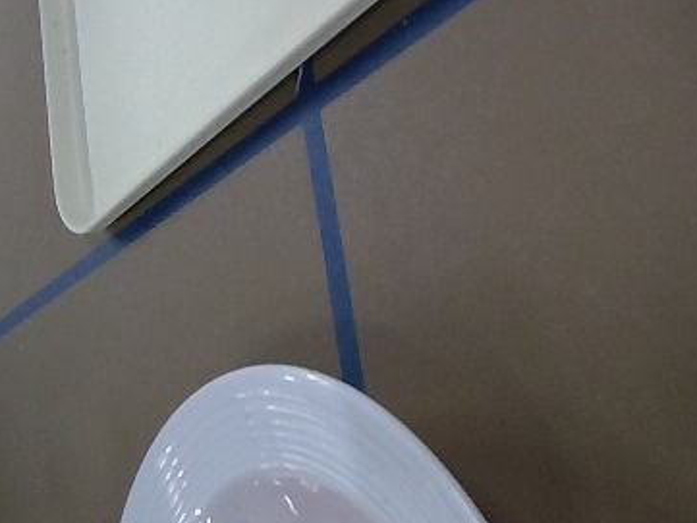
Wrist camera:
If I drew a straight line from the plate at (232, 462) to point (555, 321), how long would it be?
Straight line: 11.3 cm.

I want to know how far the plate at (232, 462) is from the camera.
The camera is 27.7 cm from the plate at (232, 462).

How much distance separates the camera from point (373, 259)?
That's 27.4 cm.

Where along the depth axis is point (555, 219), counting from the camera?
Around 22.1 cm.

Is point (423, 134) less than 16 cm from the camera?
no

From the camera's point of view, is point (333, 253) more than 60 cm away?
no

